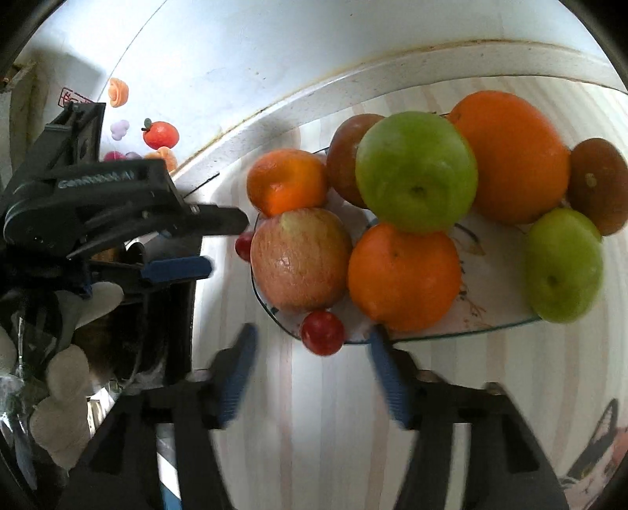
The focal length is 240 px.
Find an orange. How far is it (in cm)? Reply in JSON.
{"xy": [404, 278], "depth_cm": 10.6}
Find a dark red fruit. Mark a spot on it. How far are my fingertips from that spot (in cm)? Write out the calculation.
Where the fingertips would meet: at (314, 333), depth: about 12.9 cm
Dark red fruit: at (321, 328), depth: about 12.3 cm
Ahead = object depth - fingertip depth = 12.3 - 12.9 = -0.6 cm
Right of the fingertips: about 0.4 cm
Down from the fingertips: about -0.5 cm
Straight-line distance = sqrt(ahead^2 + right^2 + down^2) = sqrt((-0.6)^2 + 0.4^2 + (-0.5)^2) = 0.9 cm
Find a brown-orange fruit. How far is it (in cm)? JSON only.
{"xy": [347, 137], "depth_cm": 13.1}
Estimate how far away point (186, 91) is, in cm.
19.8
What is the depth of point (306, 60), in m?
0.181
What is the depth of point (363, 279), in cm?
11.8
